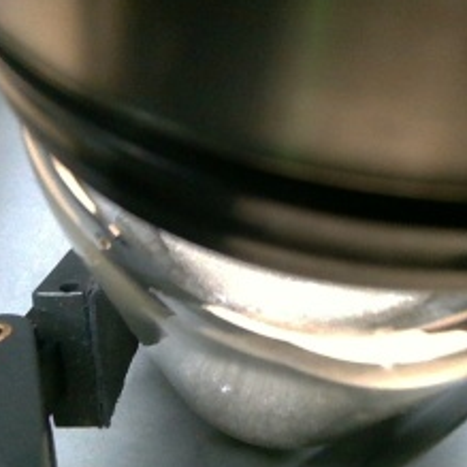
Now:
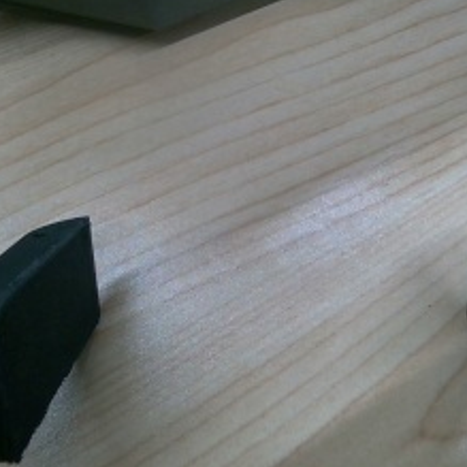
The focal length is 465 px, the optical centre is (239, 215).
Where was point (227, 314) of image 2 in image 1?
out of view
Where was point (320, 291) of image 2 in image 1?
out of view
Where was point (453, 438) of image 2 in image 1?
out of view
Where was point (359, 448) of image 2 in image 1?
out of view
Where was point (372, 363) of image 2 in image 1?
out of view
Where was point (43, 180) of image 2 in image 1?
out of view
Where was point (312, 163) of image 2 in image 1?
out of view
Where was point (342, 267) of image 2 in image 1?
out of view
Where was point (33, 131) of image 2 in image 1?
out of view
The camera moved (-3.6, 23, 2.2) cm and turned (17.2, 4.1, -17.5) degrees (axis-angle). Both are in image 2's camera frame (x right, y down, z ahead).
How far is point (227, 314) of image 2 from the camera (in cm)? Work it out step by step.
In image 1: out of view, so can't triangulate
Depth by eye ≈ 13.2 cm
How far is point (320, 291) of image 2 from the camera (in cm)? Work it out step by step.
In image 1: out of view, so can't triangulate
Depth by eye ≈ 13.6 cm
